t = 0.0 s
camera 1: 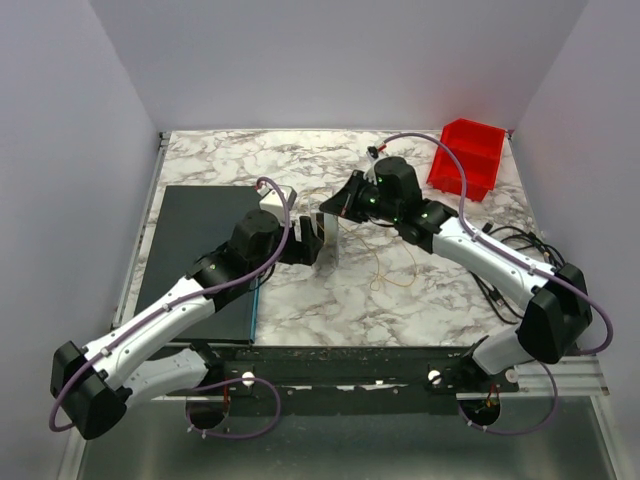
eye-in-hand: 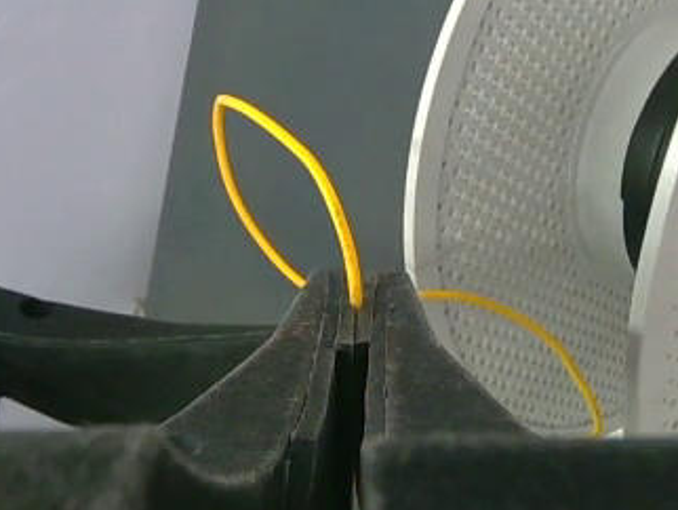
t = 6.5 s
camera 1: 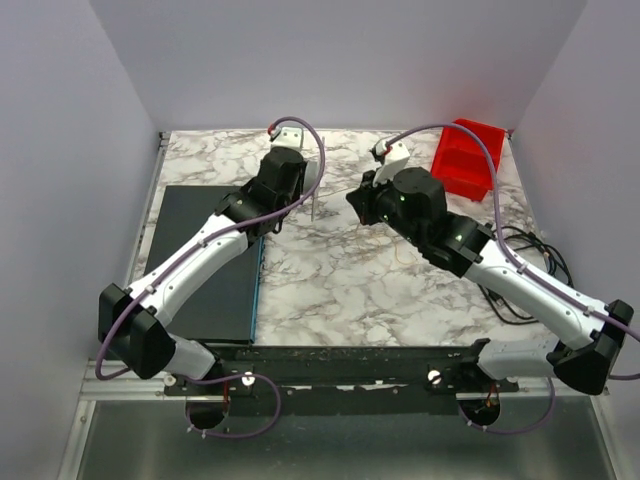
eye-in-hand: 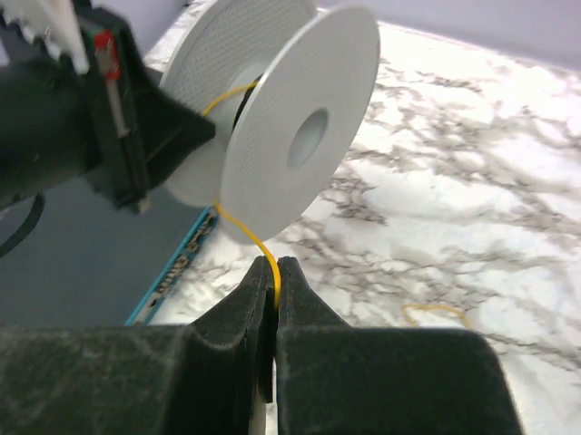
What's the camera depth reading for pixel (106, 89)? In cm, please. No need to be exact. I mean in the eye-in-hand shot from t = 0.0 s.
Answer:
67
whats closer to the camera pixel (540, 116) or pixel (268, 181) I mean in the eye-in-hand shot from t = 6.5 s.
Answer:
pixel (268, 181)
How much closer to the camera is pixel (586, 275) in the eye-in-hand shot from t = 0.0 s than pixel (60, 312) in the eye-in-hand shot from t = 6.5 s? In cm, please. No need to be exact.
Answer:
22
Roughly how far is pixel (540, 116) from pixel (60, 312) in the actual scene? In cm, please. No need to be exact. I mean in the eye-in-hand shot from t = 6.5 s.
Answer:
69
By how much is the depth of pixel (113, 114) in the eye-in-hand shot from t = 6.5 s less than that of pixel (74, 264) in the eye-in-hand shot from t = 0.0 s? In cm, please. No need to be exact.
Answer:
55
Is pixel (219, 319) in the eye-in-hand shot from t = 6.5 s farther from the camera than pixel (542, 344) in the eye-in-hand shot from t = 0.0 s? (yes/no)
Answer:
No
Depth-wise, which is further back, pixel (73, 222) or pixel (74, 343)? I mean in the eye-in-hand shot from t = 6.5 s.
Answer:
pixel (73, 222)
